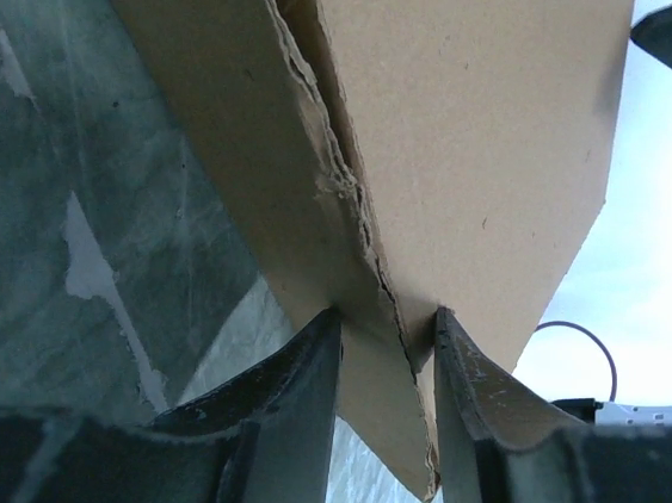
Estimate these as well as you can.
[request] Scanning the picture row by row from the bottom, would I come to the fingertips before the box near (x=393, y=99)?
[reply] yes
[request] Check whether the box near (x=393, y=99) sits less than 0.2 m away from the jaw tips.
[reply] yes
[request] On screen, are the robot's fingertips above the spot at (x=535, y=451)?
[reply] yes
